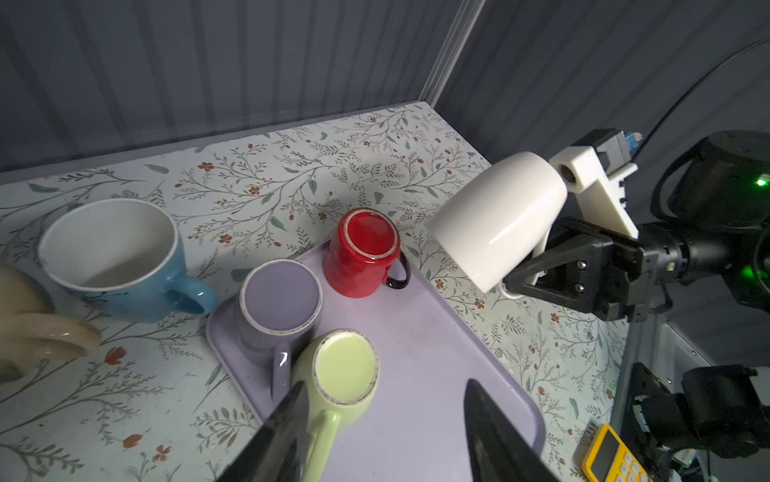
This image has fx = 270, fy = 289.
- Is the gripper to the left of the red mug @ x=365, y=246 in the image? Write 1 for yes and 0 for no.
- 0
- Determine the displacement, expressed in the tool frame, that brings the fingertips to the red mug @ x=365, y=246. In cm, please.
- 2.1 centimeters to the left, 6.2 centimeters down, 22.4 centimeters forward
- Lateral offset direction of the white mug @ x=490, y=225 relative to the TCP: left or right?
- right
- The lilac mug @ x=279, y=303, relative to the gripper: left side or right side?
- left
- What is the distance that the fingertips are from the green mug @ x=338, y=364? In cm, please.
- 14.5 centimeters
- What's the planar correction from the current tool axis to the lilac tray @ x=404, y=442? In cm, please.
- 2.4 centimeters to the right, 23.5 centimeters down
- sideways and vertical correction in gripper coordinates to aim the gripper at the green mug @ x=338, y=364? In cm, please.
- 3.8 centimeters to the left, 9.9 centimeters down
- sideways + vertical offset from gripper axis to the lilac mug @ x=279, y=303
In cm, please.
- 9.6 centimeters to the left, 7.4 centimeters down
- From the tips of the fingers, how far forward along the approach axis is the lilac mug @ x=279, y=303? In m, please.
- 0.140 meters
